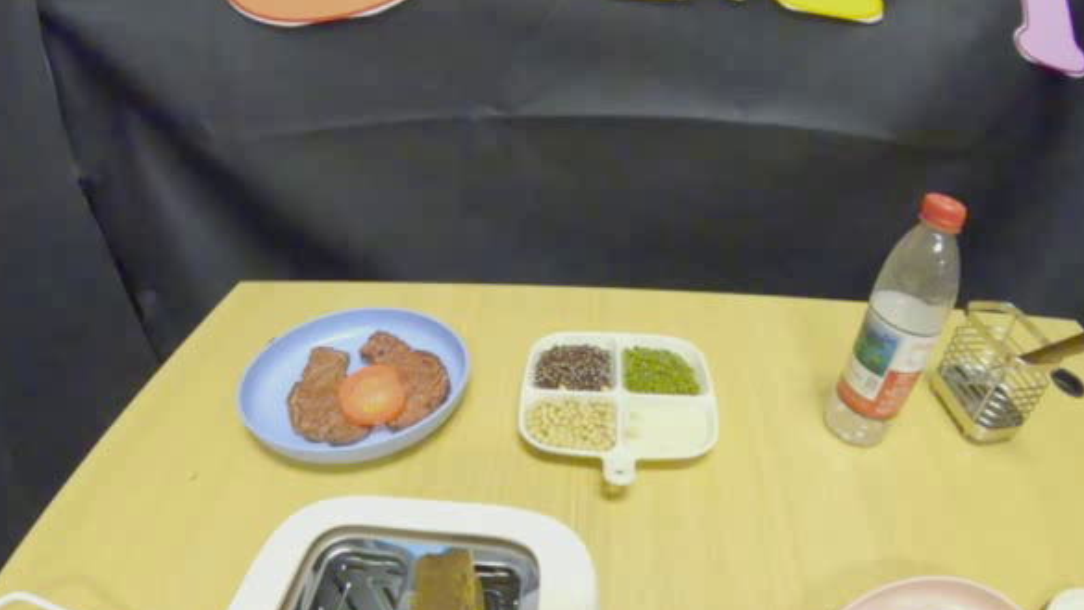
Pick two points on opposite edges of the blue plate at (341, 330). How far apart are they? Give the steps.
Real size ≈ 20.7 cm
Edges: (240, 414), (467, 357)
Size in the image = sqrt((467 - 240)^2 + (414 - 357)^2) = 234 px
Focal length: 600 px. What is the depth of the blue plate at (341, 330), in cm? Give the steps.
Distance = focal length * real size / size in the image = 600 * 20.7 / 234 = 53.1 cm
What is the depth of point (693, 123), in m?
0.615
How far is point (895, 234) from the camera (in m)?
0.650
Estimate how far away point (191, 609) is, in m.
0.335
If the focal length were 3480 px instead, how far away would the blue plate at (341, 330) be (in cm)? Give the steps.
Distance = focal length * real size / size in the image = 3480 * 20.7 / 234 = 307.8 cm
